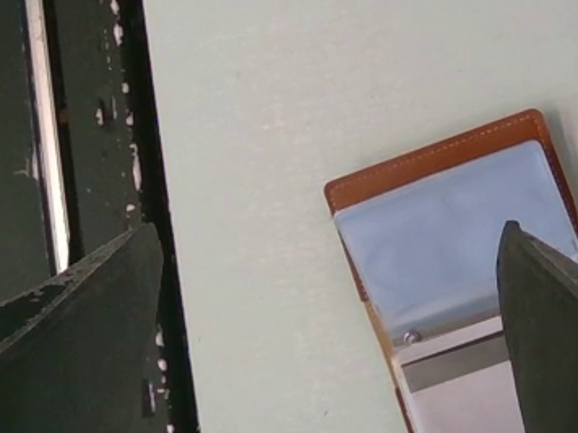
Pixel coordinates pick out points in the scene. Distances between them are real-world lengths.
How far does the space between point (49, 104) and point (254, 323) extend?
0.17 meters

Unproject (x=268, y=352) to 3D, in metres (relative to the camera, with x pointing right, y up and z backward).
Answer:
(-0.009, -0.067, -0.354)

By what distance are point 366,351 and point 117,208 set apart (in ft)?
0.50

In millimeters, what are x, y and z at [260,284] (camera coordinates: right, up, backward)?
(-14, -33, -355)

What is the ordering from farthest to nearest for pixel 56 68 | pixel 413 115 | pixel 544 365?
pixel 56 68, pixel 413 115, pixel 544 365

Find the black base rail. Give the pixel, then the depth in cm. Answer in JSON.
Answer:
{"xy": [46, 99], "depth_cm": 39.5}

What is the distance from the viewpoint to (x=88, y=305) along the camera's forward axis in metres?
0.11

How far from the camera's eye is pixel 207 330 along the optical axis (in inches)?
14.39

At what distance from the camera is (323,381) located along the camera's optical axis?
34.4 centimetres

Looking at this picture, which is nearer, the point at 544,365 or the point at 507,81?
the point at 544,365

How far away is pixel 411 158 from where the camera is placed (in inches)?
12.36

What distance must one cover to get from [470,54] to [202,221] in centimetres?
15.8

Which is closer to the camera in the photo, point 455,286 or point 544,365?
point 544,365

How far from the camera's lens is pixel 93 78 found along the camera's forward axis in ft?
1.27

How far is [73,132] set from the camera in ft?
1.28

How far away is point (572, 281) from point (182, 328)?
0.28m

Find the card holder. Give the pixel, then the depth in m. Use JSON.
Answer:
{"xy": [452, 245], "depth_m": 0.304}

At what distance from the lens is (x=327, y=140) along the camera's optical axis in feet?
1.12

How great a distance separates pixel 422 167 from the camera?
31.1 cm
